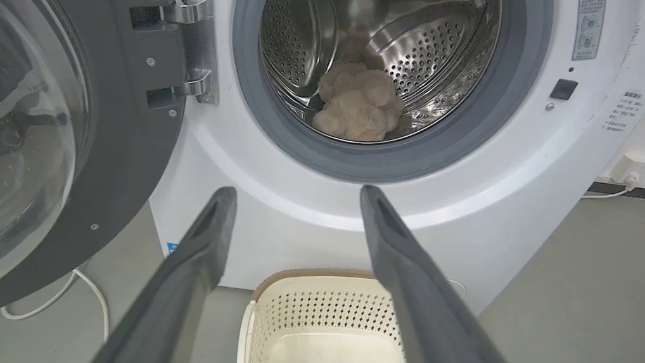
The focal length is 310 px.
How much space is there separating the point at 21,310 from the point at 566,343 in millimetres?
1069

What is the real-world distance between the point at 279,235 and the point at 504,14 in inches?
16.30

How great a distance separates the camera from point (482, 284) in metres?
0.549

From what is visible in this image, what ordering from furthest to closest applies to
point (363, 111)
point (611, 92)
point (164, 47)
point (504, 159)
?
point (363, 111) → point (504, 159) → point (611, 92) → point (164, 47)

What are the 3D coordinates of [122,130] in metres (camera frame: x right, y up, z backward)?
(-0.197, 0.050, -0.288)

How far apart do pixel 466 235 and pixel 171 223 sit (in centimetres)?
46.1

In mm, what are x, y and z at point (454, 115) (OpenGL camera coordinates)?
(183, 92, -438)

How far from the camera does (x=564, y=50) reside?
0.327 metres

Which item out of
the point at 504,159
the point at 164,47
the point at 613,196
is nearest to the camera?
the point at 164,47

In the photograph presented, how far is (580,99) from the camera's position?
356 mm

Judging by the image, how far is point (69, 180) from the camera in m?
0.219

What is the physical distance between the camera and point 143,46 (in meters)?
0.263

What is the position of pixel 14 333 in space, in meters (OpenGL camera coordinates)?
(-0.543, -0.270, -0.493)

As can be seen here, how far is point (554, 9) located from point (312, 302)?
1.694ft

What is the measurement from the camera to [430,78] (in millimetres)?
725

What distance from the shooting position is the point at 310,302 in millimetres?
541

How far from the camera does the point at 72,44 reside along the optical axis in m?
0.227

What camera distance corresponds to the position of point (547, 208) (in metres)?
0.433

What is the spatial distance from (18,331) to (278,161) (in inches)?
22.19

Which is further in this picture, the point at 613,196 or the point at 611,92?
the point at 613,196

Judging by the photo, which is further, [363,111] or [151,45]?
[363,111]

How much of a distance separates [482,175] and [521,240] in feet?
0.447
